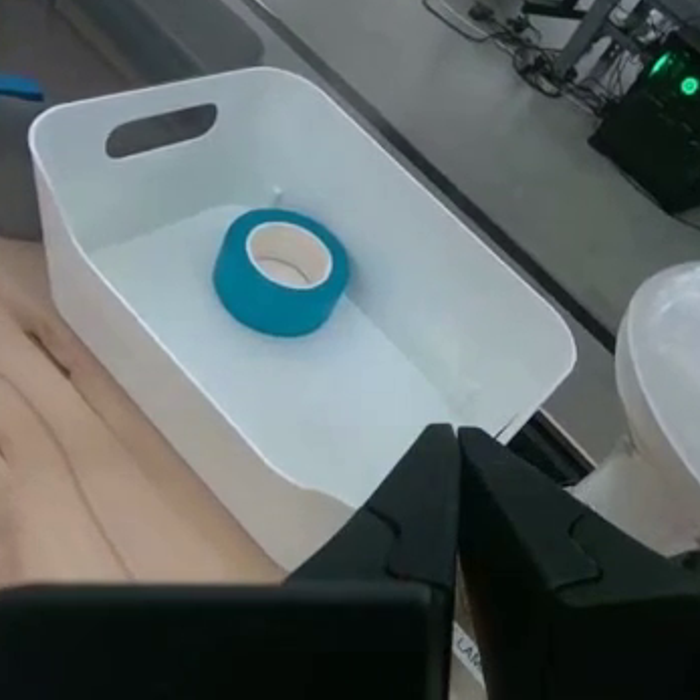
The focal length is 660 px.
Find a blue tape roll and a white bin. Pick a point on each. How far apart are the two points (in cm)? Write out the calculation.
Blue tape roll: at (283, 257), depth ~ 31.8 cm
White bin: at (293, 416), depth ~ 29.4 cm
Gap in the image plane ~ 7.5 cm
Depth gap = 31.8 - 29.4 = 2.4 cm
Distance = sqrt(gap in the image plane**2 + depth gap**2) = sqrt(7.5**2 + 2.4**2) = 7.9 cm
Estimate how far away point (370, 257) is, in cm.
32.7
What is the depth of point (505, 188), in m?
2.156
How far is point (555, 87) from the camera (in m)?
2.792
